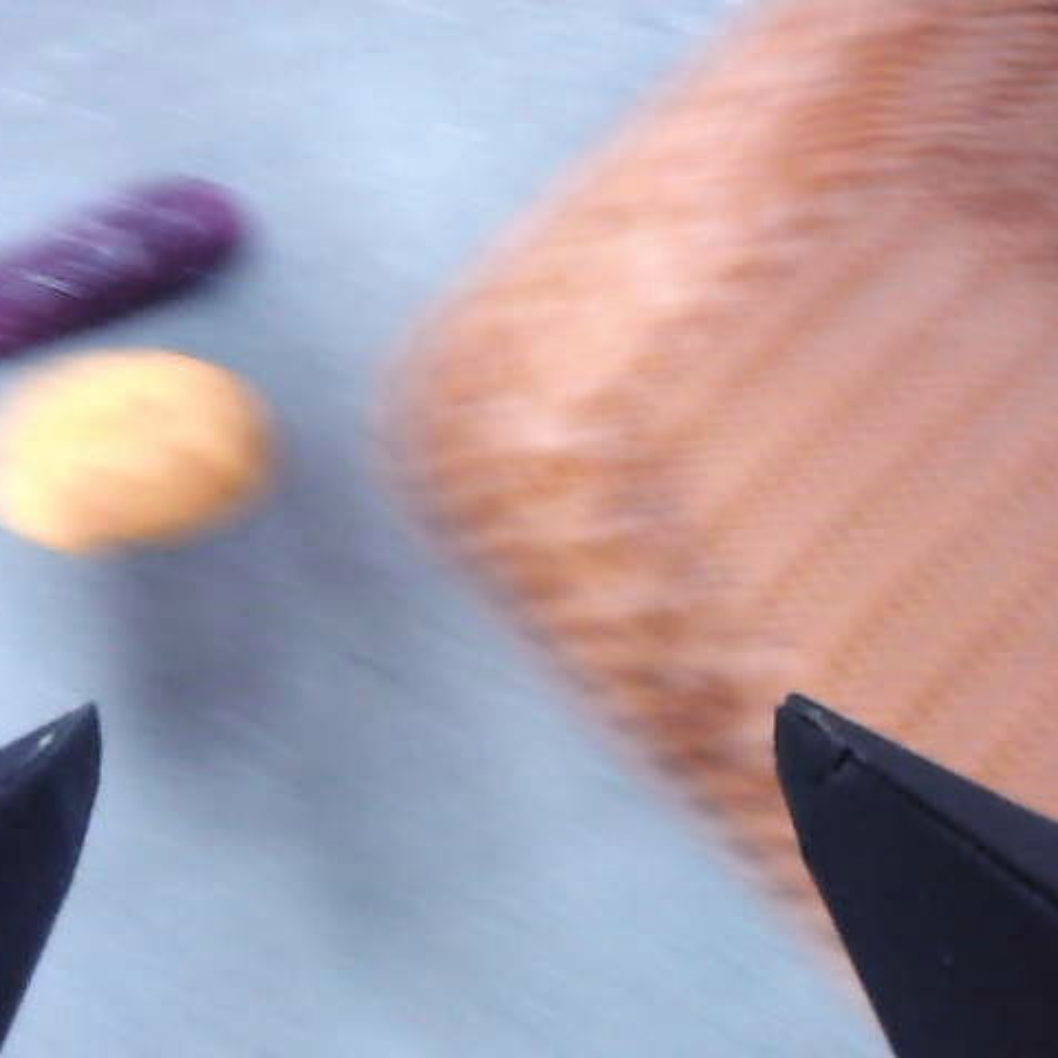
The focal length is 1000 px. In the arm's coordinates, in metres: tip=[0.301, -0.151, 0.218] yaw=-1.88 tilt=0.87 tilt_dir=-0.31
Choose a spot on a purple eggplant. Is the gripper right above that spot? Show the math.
Purple eggplant: pixel (144, 243)
Going straight down, the gripper lands at: (447, 942)
Error right in the picture ≈ -0.115 m
Error up in the picture ≈ 0.245 m
Picture right, in the arm's axes = (cos(yaw), sin(yaw)) = (cos(-1.88), sin(-1.88)) = (-0.304, -0.953)
Picture up, in the arm's axes = (-sin(yaw), cos(yaw)) = (0.953, -0.304)
Move = error right × picture right + error up × picture up = -0.115 × (-0.304, -0.953) + 0.245 × (0.953, -0.304) = (0.268, 0.035) m
Goal = tip + move = (0.301, -0.151) + (0.268, 0.035) = (0.569, -0.116) m
Distance to move = √(0.268² + 0.035²) = 0.270 m
Lined up (within 0.02 m)? 0.270 ≥ 0.02, so no
